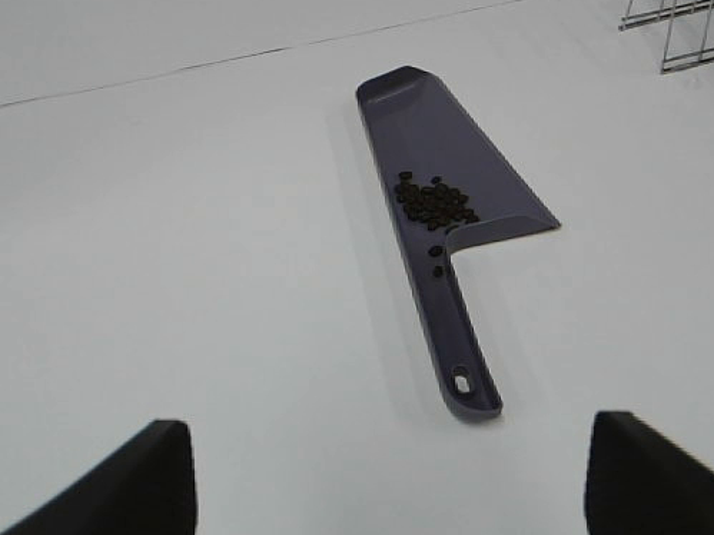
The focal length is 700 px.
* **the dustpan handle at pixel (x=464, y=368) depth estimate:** 41 cm
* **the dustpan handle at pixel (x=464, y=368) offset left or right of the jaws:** 5 cm to the right
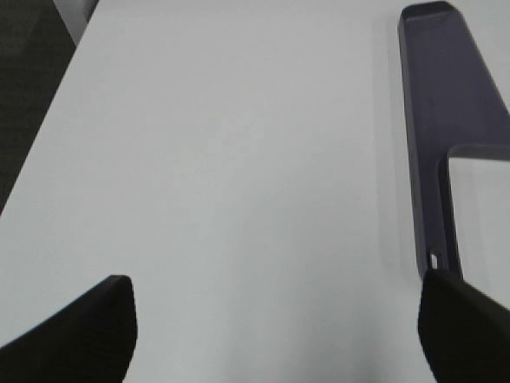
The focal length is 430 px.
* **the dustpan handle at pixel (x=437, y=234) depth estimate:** 34 cm
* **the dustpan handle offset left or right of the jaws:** 13 cm to the right
